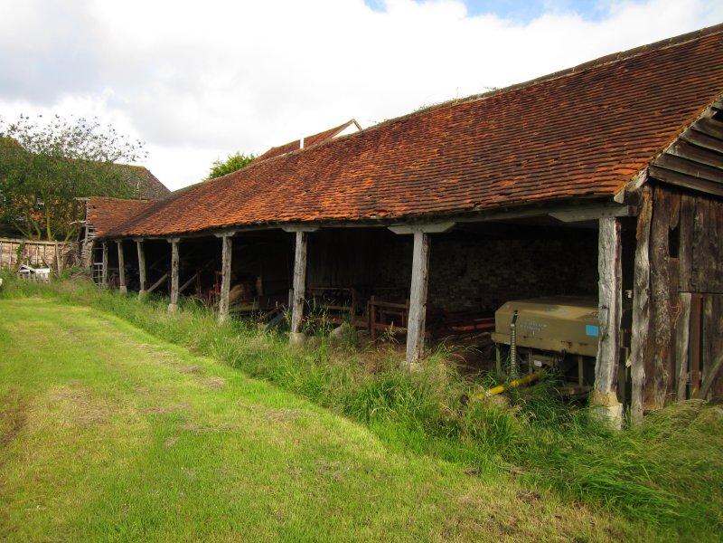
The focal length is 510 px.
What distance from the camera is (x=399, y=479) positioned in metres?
4.23

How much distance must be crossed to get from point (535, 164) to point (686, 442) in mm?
3591

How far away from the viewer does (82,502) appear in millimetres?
3750

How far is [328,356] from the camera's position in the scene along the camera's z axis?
7.74m

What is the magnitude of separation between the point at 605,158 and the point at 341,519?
15.3 feet

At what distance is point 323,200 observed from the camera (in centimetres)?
941

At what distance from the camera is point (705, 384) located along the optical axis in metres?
6.19

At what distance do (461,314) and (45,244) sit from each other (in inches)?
856

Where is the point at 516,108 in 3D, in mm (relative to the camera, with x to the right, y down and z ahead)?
(2795, -2942, 9195)

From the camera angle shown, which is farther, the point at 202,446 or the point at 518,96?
the point at 518,96

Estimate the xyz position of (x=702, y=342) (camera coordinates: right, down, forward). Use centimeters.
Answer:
(412, 86, 616)

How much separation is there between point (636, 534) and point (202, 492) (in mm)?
3114

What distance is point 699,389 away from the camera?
20.3 ft

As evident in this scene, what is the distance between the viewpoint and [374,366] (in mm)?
7262

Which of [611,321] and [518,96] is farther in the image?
[518,96]

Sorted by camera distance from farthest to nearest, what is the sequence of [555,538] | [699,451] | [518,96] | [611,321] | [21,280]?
[21,280] → [518,96] → [611,321] → [699,451] → [555,538]

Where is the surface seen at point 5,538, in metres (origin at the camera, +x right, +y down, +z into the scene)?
(-2.29, 1.72, 3.29)

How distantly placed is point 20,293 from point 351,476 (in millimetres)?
17959

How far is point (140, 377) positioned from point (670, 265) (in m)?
6.99

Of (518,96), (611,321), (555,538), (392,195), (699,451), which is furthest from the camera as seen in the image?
(518,96)

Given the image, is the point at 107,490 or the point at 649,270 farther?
the point at 649,270

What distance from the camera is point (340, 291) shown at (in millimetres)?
12195

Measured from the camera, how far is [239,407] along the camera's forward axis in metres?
6.02
